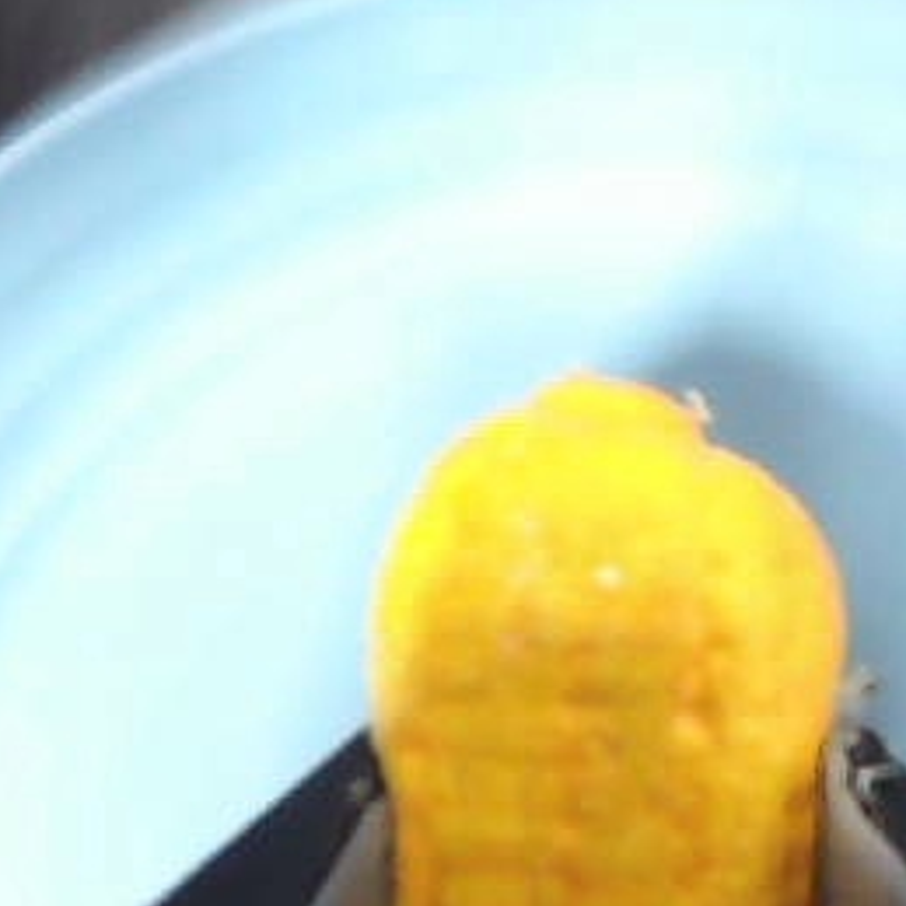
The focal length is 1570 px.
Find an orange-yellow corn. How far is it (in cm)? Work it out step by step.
Pixel: (606, 631)
Opposite edges: (397, 836), (813, 851)
Size in the image = sqrt((813 - 397)**2 + (851 - 836)**2) = 416 px
Real size ~ 3.1 cm
Depth = focal length * real size / size in the image = 1570 * 3.1 / 416 = 11.7 cm
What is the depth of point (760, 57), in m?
0.14
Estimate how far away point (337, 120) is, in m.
0.15
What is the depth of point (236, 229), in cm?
15.4
